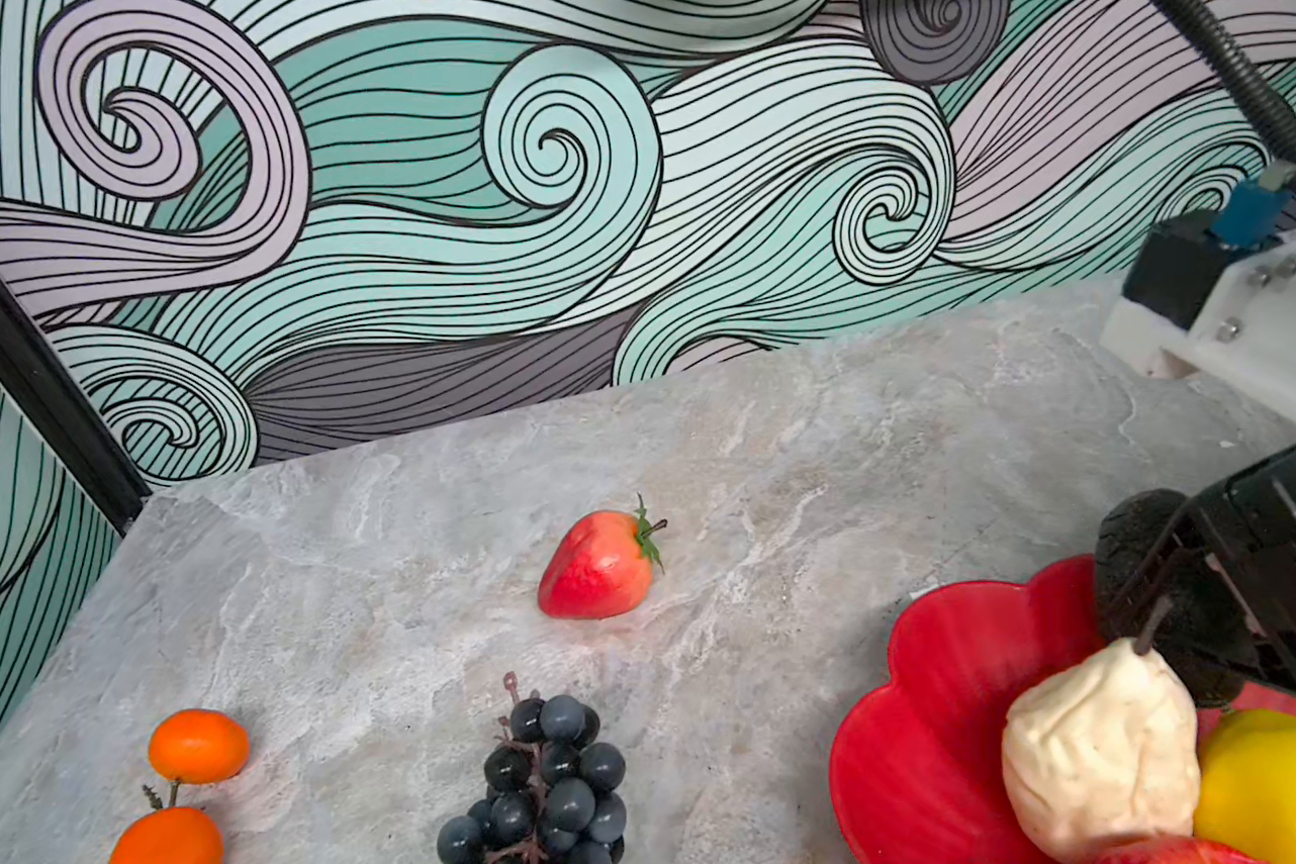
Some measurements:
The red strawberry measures 6.5 cm across.
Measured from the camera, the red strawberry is 38.4 cm away.
